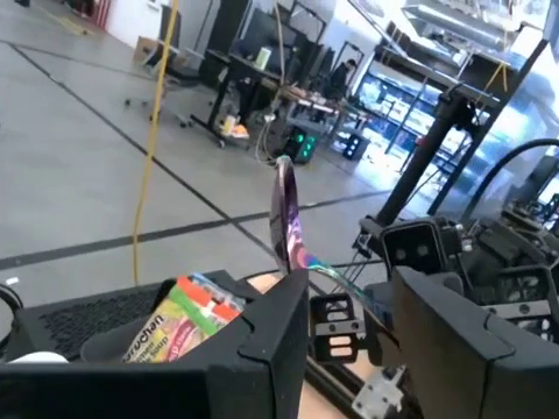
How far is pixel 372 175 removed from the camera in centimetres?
527.9

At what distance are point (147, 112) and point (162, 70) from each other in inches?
136.09

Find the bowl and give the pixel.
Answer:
(289, 215)

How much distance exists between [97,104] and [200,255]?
237.4cm

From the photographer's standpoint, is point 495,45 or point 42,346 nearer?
point 42,346

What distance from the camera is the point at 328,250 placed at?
122.97 inches

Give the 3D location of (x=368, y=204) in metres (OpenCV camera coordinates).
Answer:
(1.154, -0.066, 4.773)

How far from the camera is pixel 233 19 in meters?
3.984

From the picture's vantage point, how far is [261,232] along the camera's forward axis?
292.7 cm

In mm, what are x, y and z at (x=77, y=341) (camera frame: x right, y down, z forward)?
(-425, 281, 829)

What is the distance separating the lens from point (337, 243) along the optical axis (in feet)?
10.861

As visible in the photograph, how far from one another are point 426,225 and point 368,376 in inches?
18.01

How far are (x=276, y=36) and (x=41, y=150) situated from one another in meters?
2.600

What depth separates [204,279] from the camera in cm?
50.1

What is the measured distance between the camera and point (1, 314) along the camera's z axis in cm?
145.0

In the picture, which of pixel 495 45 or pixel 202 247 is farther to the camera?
pixel 495 45

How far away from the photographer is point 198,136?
4297 millimetres

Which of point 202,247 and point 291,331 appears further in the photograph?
point 202,247
